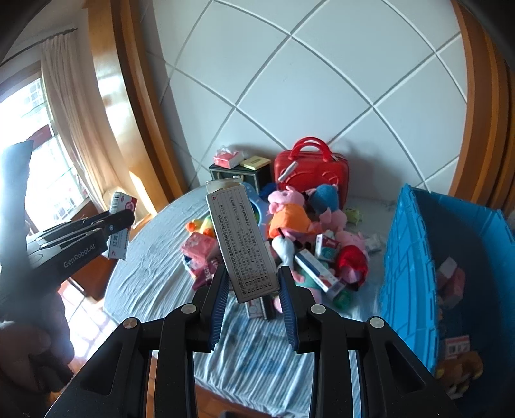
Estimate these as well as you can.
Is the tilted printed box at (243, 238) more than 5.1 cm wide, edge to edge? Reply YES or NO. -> NO
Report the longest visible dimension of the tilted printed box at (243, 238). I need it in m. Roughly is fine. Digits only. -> 0.08
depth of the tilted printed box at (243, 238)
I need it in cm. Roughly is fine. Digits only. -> 12
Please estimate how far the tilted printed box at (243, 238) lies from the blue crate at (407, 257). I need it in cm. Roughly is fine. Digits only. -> 36
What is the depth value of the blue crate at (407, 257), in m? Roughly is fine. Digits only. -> 0.30
